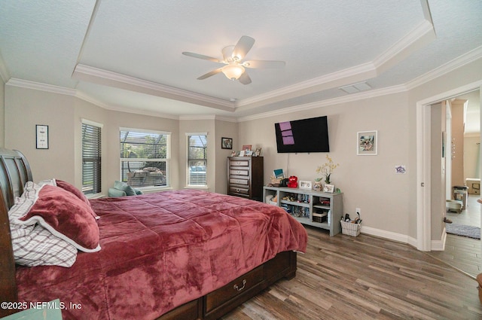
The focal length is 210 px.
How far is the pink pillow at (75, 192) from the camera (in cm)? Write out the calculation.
Edges: (55, 180), (88, 200)
Physical span ~ 37.8 cm
Span in pixels = sqrt((88 - 55)**2 + (200 - 180)**2) = 39 px
Distance = focal length * physical span / span in pixels = 210 * 37.8 / 39 = 203.5 cm
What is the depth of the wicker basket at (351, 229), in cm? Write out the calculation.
Edges: (341, 227), (360, 231)
Physical span ~ 35.0 cm
Span in pixels = sqrt((360 - 341)**2 + (231 - 227)**2) = 19 px
Distance = focal length * physical span / span in pixels = 210 * 35.0 / 19 = 386.8 cm
